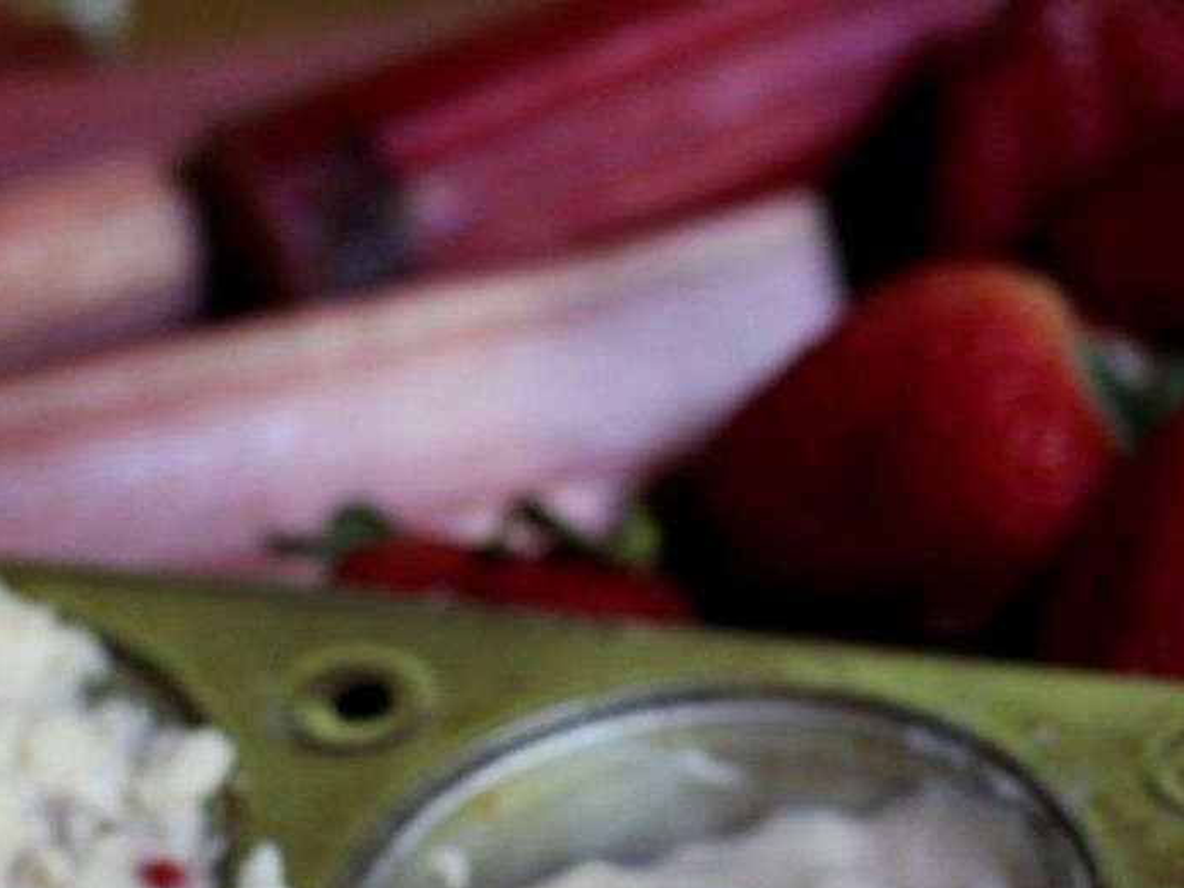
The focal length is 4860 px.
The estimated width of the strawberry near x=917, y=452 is 3.3 centimetres.
